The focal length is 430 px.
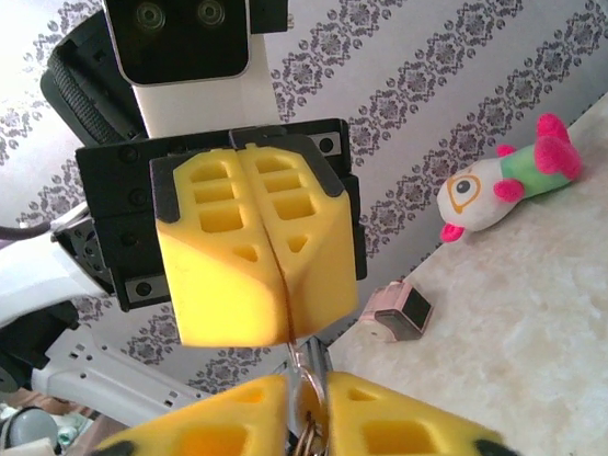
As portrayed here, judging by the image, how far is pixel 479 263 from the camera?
0.580 meters

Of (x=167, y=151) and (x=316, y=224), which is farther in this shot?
(x=167, y=151)

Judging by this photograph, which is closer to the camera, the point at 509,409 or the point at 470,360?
the point at 509,409

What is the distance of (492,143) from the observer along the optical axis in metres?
0.715

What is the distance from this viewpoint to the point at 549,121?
0.564 metres

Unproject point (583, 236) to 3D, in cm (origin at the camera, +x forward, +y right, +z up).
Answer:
(47.7, 31.2, -0.9)

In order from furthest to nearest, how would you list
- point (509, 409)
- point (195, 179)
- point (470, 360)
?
point (470, 360)
point (509, 409)
point (195, 179)

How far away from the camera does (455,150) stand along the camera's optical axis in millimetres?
715

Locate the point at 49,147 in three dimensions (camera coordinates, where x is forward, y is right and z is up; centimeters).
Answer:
(63.5, -37.7, 12.0)

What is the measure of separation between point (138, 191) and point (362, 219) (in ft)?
1.991

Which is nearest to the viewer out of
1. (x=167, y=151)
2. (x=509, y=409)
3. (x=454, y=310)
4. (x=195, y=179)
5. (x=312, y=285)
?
(x=312, y=285)

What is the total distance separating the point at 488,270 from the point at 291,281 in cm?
52.8

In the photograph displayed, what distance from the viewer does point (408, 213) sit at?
73.9 cm

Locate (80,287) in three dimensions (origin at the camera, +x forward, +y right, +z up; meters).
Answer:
(0.304, -0.159, -0.043)

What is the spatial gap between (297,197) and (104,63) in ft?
0.463

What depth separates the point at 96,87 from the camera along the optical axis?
0.664 ft

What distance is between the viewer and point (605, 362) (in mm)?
362

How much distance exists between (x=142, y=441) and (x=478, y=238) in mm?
624

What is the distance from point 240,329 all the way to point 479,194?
54.6 centimetres

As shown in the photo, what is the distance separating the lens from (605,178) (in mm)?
516

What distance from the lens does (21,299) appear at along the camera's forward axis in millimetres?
339

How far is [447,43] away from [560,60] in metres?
0.190

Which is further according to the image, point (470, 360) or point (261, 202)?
point (470, 360)
